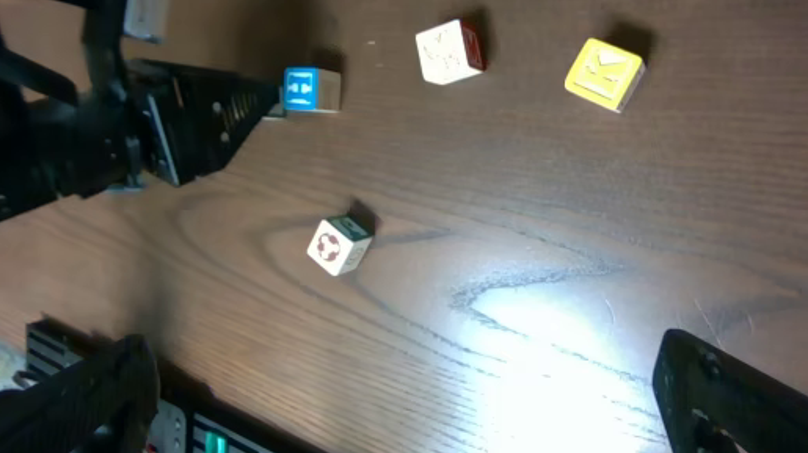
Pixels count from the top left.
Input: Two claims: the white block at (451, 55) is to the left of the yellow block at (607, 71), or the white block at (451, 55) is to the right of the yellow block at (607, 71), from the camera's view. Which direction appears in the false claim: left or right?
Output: Right.
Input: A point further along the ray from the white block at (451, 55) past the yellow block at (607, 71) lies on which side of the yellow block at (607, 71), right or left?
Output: Right.
